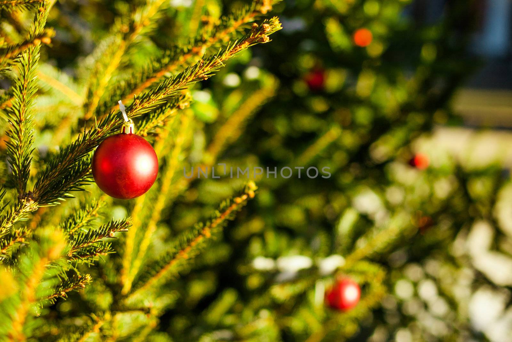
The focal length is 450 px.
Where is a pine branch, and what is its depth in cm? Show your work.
Pixel: (140, 106)
Endpoints: (34, 192), (275, 18)
Size in the image = sqrt((275 - 34)^2 + (192 - 18)^2) = 297 px
Actual size ≈ 26.8 cm
Depth = focal length * actual size / size in the image = 450 * 26.8 / 297 = 40.6 cm
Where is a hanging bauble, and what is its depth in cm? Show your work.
Pixel: (125, 164)
Endpoints: (120, 101), (123, 199)
Size in the image = sqrt((123 - 120)^2 + (199 - 101)^2) = 98 px
Actual size ≈ 8.7 cm
Depth = focal length * actual size / size in the image = 450 * 8.7 / 98 = 39.9 cm
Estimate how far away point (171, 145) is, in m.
0.573
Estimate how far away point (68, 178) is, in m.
0.420
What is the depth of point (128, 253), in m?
0.532
